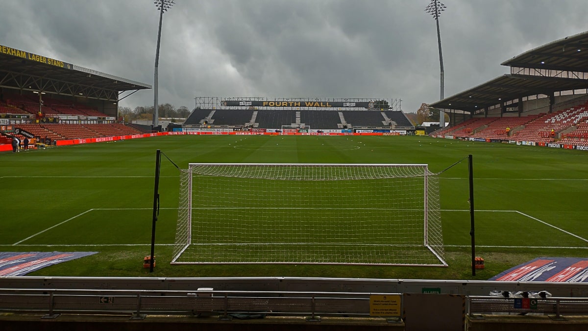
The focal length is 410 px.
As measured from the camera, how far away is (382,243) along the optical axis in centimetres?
1033

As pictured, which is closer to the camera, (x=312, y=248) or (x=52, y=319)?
(x=52, y=319)

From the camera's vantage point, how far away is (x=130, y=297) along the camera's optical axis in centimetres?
554

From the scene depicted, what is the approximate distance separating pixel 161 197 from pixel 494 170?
18.9 m

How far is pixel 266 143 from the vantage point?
51.5 metres

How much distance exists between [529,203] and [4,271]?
1580 centimetres

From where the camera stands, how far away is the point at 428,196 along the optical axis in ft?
46.6

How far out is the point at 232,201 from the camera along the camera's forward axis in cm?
1500

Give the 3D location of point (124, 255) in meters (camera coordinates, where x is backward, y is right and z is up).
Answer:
(-9.31, -3.82, -2.02)

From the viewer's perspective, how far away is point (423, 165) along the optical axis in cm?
1012

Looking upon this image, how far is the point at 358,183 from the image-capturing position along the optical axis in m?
18.5

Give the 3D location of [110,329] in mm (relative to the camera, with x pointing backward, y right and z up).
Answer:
(-5391, -2398, -2140)

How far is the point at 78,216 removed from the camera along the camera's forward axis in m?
13.0

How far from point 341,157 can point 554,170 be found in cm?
1394

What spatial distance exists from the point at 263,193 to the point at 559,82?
1935 inches

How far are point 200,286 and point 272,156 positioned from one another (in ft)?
86.7

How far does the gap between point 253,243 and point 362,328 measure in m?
5.31

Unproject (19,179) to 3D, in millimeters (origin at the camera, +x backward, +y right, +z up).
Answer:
(-20203, -13393, -694)

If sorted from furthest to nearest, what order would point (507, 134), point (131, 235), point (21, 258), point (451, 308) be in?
point (507, 134) → point (131, 235) → point (21, 258) → point (451, 308)

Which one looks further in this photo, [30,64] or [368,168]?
[30,64]

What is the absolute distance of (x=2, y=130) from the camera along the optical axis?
4403 centimetres

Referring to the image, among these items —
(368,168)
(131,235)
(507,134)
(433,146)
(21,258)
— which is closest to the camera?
(21,258)

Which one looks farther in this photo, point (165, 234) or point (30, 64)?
point (30, 64)
